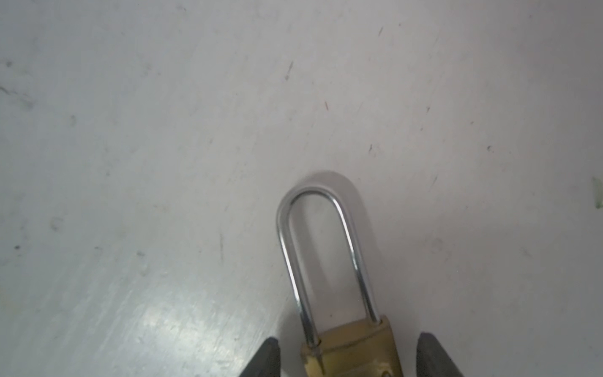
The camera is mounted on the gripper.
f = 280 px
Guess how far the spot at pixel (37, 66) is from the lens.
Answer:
4.2 in.
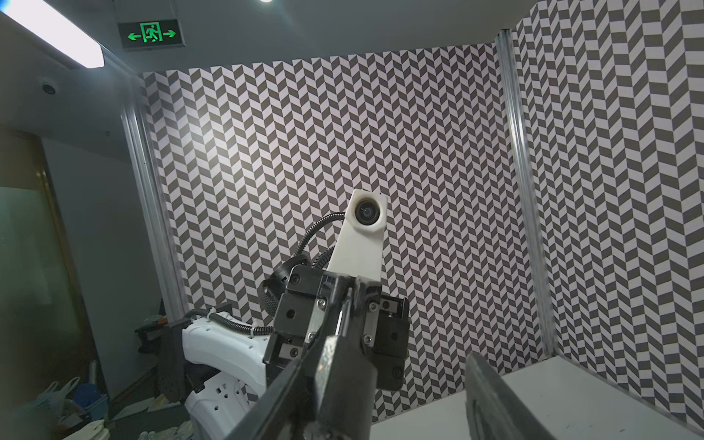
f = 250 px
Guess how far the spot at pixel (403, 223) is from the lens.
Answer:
28.2 in.
